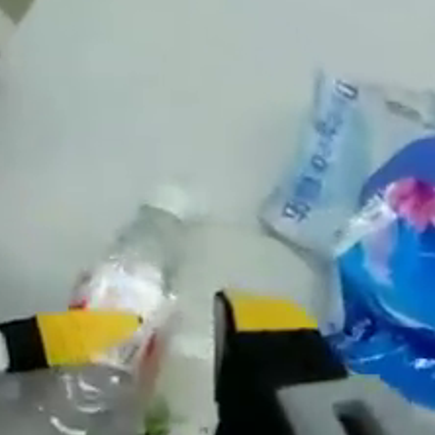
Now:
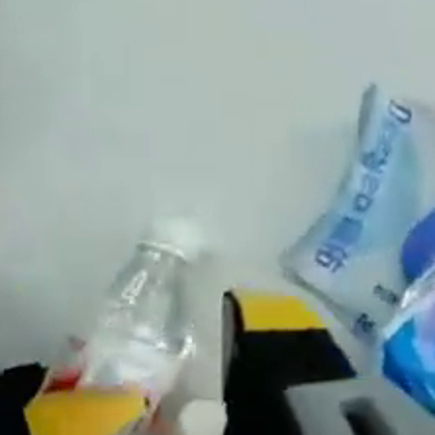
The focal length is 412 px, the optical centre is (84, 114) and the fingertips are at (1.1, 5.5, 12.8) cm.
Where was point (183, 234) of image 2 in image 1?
[175, 197]
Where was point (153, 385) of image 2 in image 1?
[150, 317]
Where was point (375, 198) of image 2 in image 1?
[330, 161]
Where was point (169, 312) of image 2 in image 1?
[164, 258]
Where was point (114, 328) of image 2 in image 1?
[117, 271]
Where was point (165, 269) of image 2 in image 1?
[162, 223]
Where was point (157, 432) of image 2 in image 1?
[153, 355]
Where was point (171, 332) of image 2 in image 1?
[166, 276]
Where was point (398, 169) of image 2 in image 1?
[350, 137]
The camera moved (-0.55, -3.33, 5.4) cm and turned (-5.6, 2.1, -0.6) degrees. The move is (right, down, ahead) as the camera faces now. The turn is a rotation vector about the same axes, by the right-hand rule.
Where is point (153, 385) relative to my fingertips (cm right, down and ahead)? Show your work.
Match in image 1: (150, 317)
Lens distortion: too large to triangulate
Depth: about 14.2 cm
Right of the camera: about 2.9 cm
Down from the camera: about 11.2 cm
Offset = (right, down, depth) - fingertips = (2.9, 11.2, 14.2) - (1.1, 5.5, 12.8) = (1.8, 5.7, 1.4) cm
Between the fingers? no
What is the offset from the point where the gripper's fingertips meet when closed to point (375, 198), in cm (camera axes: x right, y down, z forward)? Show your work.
Match in image 1: (330, 161)
Lens distortion: too large to triangulate
Depth: about 15.8 cm
Right of the camera: about 13.9 cm
Down from the camera: about 4.0 cm
Offset = (right, down, depth) - fingertips = (13.9, 4.0, 15.8) - (1.1, 5.5, 12.8) = (12.8, -1.5, 3.0) cm
Between the fingers? no
